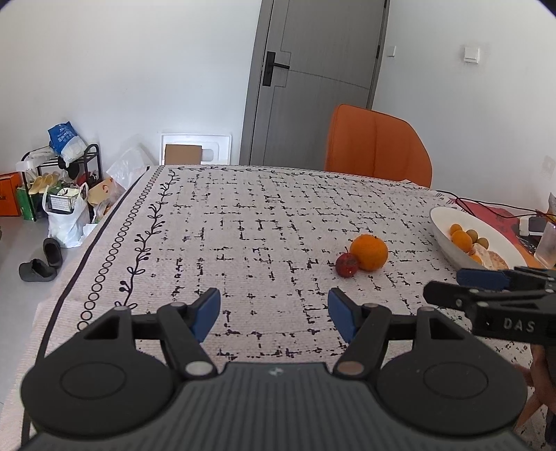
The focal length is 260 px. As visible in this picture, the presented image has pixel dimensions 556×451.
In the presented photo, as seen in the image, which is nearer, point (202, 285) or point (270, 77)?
point (202, 285)

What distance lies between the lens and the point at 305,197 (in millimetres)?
407

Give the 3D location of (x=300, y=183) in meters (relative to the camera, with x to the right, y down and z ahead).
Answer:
(0.044, -0.086, 0.461)

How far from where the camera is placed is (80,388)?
0.04 meters

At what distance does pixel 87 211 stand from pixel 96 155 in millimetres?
417

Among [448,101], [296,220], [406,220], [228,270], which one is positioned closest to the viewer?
[228,270]

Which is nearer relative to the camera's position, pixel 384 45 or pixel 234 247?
pixel 234 247

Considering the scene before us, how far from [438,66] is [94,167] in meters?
2.23

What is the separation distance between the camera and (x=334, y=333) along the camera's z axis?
0.647 feet

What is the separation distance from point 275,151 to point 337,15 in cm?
109.4

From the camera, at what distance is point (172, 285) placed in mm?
213

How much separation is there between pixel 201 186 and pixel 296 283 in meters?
0.24

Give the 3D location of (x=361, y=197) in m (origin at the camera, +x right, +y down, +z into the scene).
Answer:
(0.156, -0.060, 0.448)

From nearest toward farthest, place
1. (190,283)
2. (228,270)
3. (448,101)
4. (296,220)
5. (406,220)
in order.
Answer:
(190,283) < (228,270) < (296,220) < (406,220) < (448,101)

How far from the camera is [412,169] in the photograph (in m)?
0.85

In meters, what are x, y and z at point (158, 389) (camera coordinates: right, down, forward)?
(-0.027, 0.037, 0.048)

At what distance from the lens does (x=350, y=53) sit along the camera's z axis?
4.626ft

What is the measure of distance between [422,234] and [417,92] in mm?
1286

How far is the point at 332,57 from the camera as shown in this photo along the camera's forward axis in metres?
1.41

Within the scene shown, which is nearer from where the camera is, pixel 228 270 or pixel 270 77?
pixel 228 270

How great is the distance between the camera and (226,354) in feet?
0.54

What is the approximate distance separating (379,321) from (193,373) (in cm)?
6.5

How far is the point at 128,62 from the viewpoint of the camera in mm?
1176
